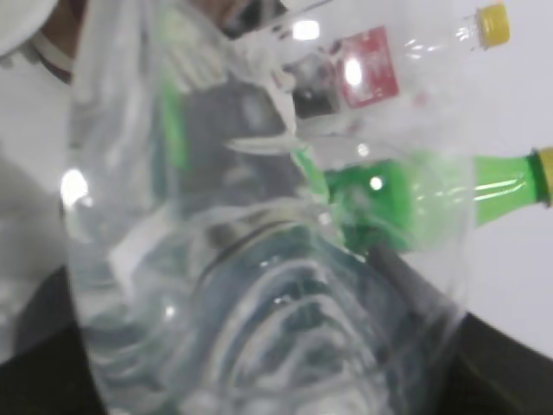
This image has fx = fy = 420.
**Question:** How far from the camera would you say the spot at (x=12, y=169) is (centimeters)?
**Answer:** 17.6 cm

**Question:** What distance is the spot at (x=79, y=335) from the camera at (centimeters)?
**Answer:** 7.6 cm

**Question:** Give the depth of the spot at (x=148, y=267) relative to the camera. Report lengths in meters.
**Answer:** 0.103 m

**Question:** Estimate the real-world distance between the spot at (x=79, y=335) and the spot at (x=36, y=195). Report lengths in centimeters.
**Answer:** 12.9 cm

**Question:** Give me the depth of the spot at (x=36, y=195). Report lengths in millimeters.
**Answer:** 183 mm

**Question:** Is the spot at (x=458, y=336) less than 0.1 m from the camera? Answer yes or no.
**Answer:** yes

